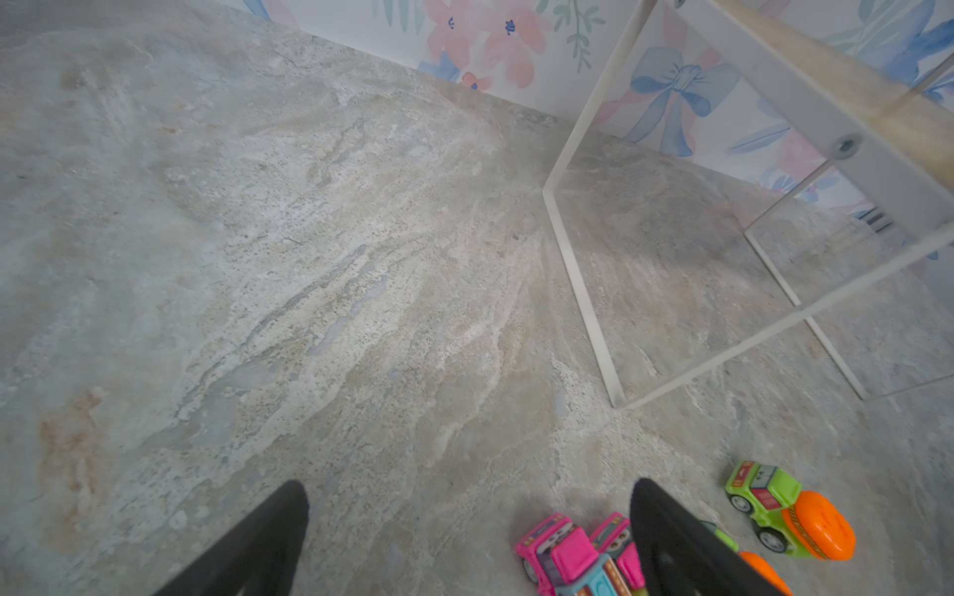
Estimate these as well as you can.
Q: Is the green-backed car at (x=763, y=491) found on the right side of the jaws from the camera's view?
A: yes
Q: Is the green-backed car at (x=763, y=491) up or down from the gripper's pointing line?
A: down
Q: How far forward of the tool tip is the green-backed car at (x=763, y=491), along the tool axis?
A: 2.7 inches
